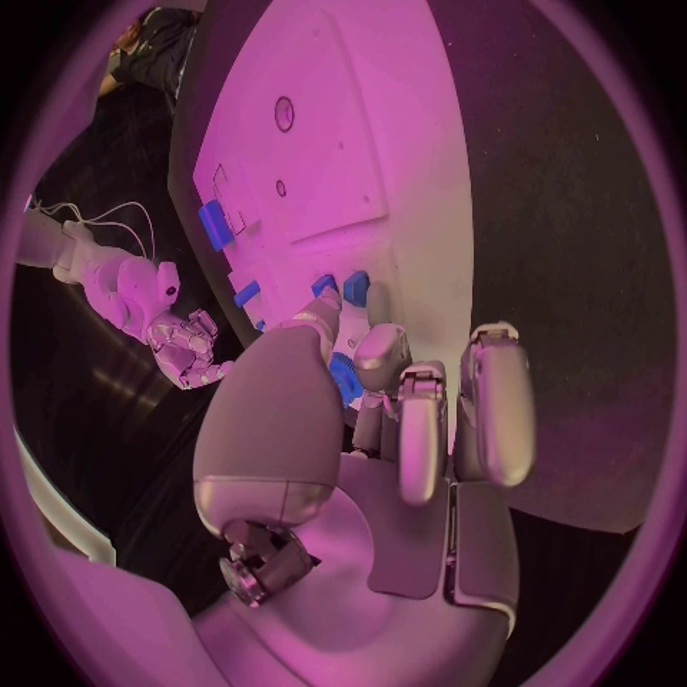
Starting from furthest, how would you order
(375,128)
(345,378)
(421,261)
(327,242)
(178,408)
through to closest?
(178,408) → (345,378) → (327,242) → (421,261) → (375,128)

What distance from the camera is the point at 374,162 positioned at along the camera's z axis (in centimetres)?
9.3

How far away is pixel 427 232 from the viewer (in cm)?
10.1

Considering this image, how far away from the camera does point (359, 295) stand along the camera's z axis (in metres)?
0.137

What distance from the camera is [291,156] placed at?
0.389 feet

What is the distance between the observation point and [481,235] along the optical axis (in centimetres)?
8.3

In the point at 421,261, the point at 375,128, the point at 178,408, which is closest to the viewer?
the point at 375,128

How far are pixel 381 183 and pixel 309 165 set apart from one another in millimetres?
56

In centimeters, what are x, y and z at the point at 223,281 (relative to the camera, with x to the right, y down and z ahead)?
(-31.1, -13.0, 42.9)

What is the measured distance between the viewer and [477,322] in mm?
110

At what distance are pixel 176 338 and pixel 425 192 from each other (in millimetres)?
316

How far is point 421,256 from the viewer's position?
112 millimetres

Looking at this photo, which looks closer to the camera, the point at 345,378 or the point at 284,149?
the point at 284,149

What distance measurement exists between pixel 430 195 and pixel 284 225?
133 millimetres

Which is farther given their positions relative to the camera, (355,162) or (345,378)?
(345,378)

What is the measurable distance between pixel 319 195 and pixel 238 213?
11.8 cm

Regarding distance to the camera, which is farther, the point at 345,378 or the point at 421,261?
the point at 345,378

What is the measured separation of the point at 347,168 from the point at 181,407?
1278 millimetres

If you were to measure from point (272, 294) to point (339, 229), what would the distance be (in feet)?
0.515

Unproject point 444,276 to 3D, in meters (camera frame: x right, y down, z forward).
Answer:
(0.062, -0.034, 0.110)

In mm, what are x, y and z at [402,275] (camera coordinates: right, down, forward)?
(40, -38, 128)

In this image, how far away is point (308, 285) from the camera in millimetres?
196

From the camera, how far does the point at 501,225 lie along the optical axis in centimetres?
7.4
